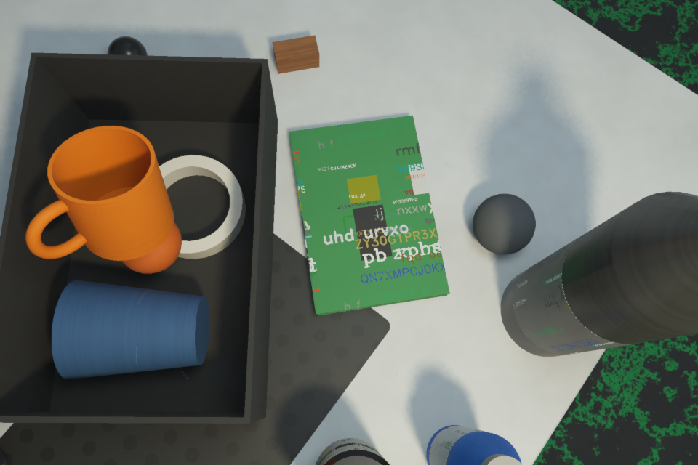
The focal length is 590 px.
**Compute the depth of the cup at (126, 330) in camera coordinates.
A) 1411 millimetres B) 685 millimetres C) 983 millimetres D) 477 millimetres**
D) 477 millimetres

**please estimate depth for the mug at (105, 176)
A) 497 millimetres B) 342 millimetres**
A) 497 millimetres

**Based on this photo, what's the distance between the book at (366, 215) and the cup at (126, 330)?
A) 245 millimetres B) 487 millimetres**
A) 245 millimetres

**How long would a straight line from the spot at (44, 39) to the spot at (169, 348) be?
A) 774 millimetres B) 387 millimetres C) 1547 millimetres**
B) 387 millimetres

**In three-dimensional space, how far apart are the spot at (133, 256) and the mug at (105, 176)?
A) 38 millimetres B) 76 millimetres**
B) 76 millimetres

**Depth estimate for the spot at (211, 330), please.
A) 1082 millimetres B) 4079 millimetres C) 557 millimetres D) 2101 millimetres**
C) 557 millimetres

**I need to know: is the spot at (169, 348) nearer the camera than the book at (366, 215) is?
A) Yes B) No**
A) Yes

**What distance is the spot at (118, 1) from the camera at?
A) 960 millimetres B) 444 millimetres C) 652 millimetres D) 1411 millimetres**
C) 652 millimetres

